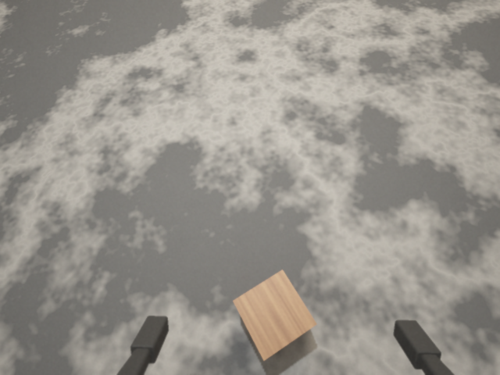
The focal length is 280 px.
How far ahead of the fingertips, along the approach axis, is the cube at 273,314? Roughly 3.6cm.
